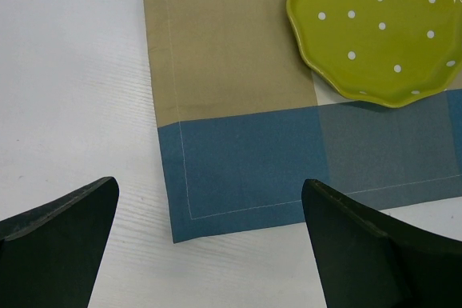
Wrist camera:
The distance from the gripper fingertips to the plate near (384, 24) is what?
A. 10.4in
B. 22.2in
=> A.
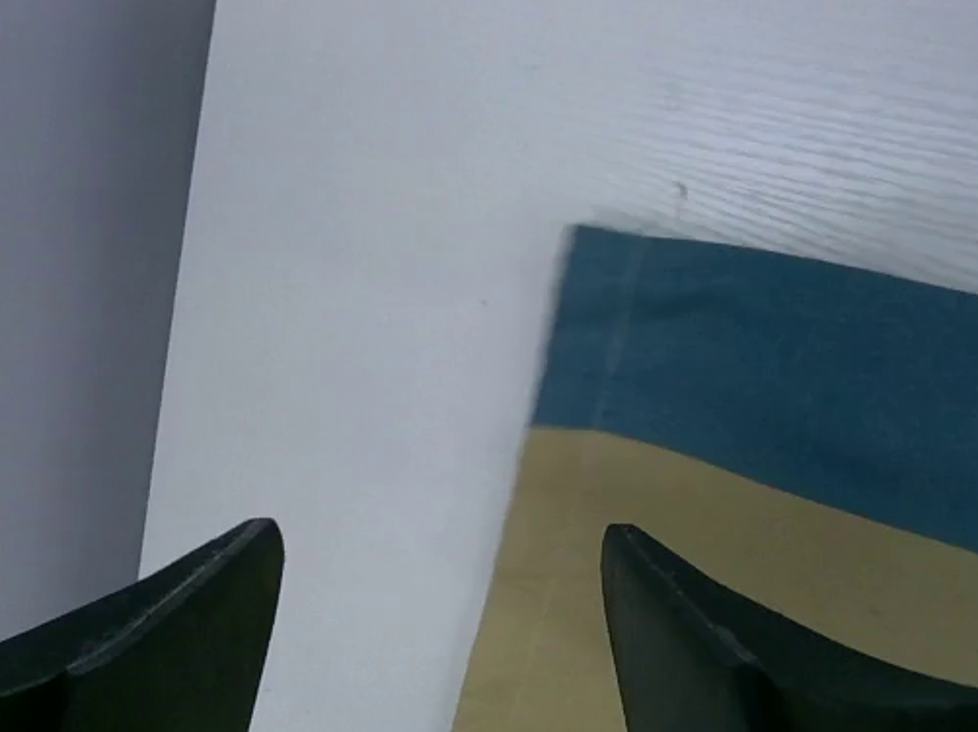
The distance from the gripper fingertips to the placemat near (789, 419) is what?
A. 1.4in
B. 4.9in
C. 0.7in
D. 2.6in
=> B.
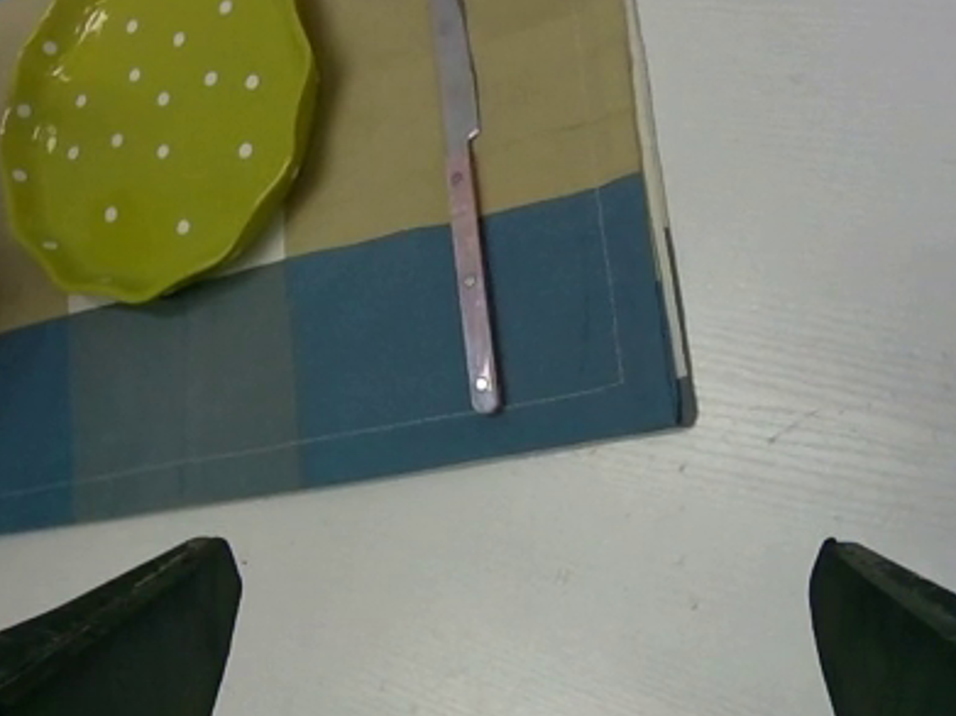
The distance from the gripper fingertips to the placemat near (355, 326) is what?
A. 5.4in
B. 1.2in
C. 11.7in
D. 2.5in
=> C.
